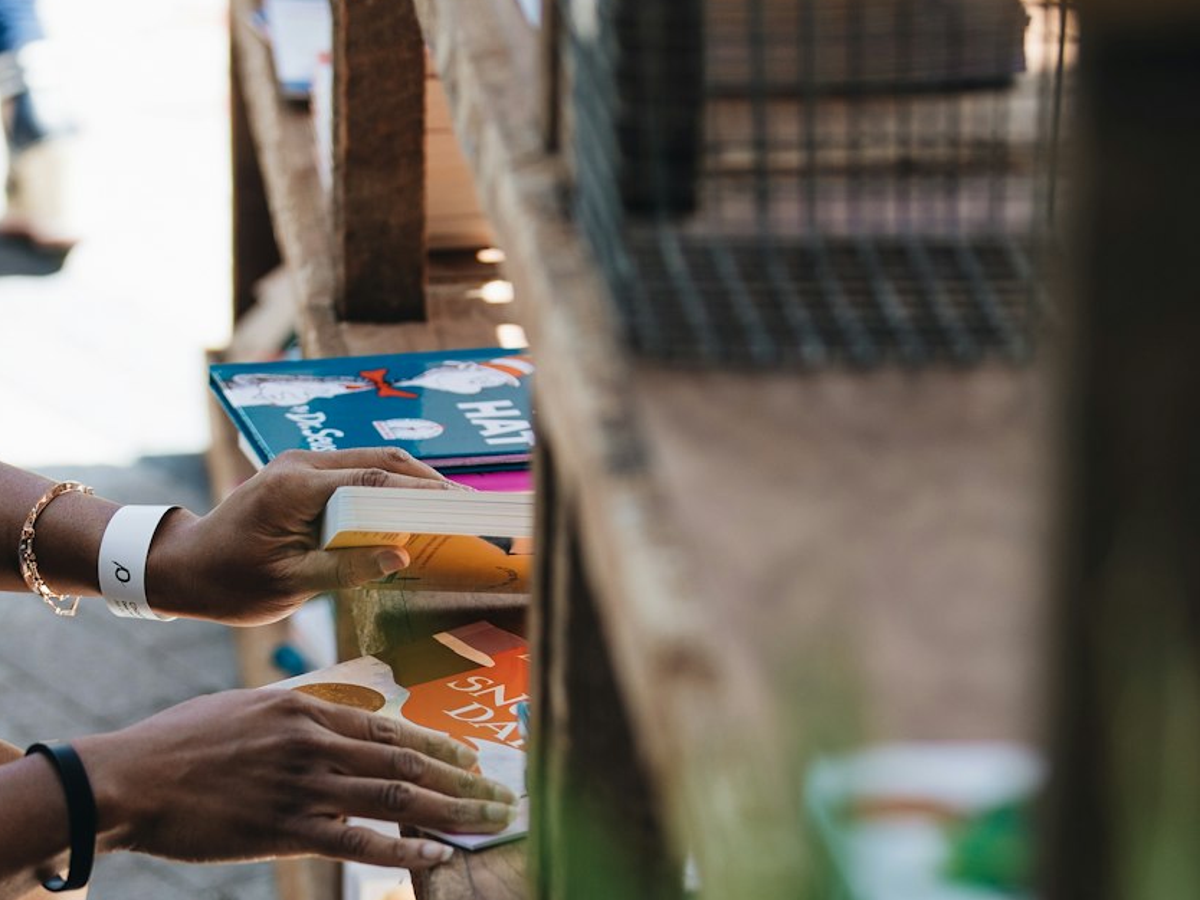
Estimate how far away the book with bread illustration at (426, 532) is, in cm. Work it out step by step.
Opposite edges: (320, 535), (530, 544)
True span ≈ 9.9 cm
Span in the image = √((530 - 320)² + (544 - 535)²) = 210 px
Focal length ≈ 5450 px
Depth = focal length × true span / span in the image = 5450 × 9.9 / 210 = 256.9 cm
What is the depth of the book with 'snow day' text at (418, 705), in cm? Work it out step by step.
Opposite edges: (282, 682), (525, 682)
True span ≈ 11.3 cm
Span in the image = 525 - 282 = 243 px
Depth = focal length × true span / span in the image = 5450 × 11.3 / 243 = 253.4 cm
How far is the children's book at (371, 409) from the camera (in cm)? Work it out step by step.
Opposite edges: (225, 415), (530, 399)
True span ≈ 15.4 cm
Span in the image = √((530 - 225)² + (415 - 399)²) = 305 px
Depth = focal length × true span / span in the image = 5450 × 15.4 / 305 = 275.2 cm
